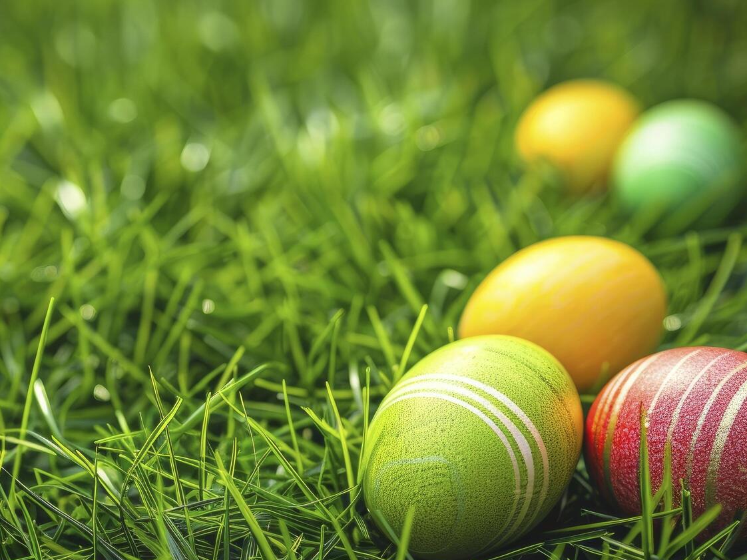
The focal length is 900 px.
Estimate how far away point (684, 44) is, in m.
0.418
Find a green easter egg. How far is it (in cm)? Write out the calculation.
Pixel: (471, 445)
Edge pixels: (393, 529), (555, 361)
Span in pixels = sqrt((555 - 393)^2 + (529 - 361)^2) = 233 px
True span: about 5.4 cm
Distance from the camera = focal length * true span / span in pixels = 900 * 5.4 / 233 = 20.9 cm
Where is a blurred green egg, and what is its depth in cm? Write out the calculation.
Pixel: (680, 161)
Edge pixels: (614, 184), (740, 140)
Span in pixels = sqrt((740 - 614)^2 + (184 - 140)^2) = 133 px
True span: about 4.6 cm
Distance from the camera = focal length * true span / span in pixels = 900 * 4.6 / 133 = 31.1 cm
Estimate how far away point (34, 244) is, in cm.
31.8
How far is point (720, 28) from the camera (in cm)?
42.8
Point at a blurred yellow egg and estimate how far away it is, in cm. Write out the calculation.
Pixel: (573, 303)
Edge pixels: (471, 296), (664, 312)
Span in pixels = sqrt((664 - 471)^2 + (312 - 296)^2) = 194 px
True span: about 5.2 cm
Distance from the camera = focal length * true span / span in pixels = 900 * 5.2 / 194 = 24.1 cm
